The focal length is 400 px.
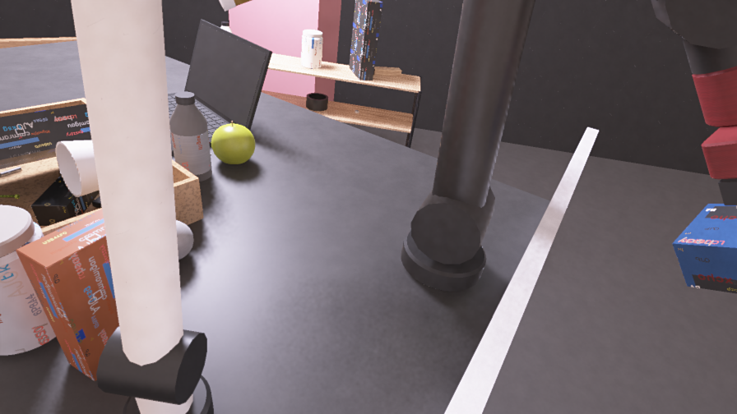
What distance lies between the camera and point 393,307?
1.793 ft

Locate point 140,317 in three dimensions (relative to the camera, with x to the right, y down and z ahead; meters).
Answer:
(-0.164, 0.080, 0.291)

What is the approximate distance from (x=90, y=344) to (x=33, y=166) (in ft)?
1.630

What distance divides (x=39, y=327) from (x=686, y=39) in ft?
2.254

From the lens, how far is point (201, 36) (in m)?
1.007

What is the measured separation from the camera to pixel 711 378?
1679mm

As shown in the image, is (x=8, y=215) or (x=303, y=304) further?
(x=303, y=304)

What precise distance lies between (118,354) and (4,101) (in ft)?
3.082

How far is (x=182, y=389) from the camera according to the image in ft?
1.057

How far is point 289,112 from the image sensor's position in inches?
42.09

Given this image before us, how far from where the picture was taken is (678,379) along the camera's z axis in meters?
1.651

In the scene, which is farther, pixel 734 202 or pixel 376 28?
pixel 376 28

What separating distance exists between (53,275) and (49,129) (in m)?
0.372

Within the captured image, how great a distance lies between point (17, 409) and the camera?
382mm

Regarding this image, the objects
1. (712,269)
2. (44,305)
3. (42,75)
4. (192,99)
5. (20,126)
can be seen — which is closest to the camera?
(44,305)

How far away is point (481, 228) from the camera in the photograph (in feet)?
1.725

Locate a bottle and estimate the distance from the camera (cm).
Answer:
[190, 136], 68.9 cm

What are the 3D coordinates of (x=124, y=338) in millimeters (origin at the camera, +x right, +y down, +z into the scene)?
(-183, 99, 303)
